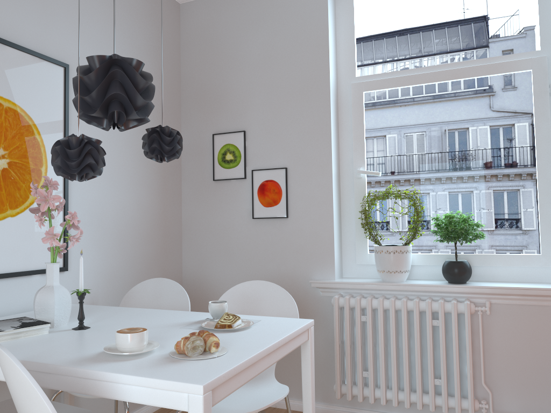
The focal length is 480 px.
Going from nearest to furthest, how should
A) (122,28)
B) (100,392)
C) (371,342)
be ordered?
1. (100,392)
2. (371,342)
3. (122,28)

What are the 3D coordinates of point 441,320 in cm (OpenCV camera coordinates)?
(95, 63, 251)

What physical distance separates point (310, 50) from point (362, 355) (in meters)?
1.88

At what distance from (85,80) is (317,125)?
5.38 ft

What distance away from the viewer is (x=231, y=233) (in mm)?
3199

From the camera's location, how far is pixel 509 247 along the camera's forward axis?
2670 millimetres

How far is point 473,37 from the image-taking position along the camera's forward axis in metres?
2.82

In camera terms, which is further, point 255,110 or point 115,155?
point 255,110

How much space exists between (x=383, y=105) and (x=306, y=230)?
922mm

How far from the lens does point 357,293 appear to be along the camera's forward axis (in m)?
2.83

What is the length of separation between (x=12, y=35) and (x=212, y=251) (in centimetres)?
174

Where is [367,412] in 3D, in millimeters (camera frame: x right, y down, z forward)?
(617, 1232, 2775)

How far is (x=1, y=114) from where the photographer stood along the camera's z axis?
209 centimetres

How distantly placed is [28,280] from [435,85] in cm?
246

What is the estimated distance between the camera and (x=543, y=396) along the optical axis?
243 cm

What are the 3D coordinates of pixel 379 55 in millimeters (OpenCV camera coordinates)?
(753, -930, 3046)

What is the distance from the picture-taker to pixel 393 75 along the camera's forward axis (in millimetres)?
2988

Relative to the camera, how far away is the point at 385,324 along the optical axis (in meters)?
2.71

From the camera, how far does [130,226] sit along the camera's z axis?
286 cm

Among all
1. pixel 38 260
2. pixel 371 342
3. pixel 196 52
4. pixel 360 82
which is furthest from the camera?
pixel 196 52

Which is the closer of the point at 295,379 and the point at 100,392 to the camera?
the point at 100,392

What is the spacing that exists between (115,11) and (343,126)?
1557 millimetres

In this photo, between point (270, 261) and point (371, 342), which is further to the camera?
point (270, 261)
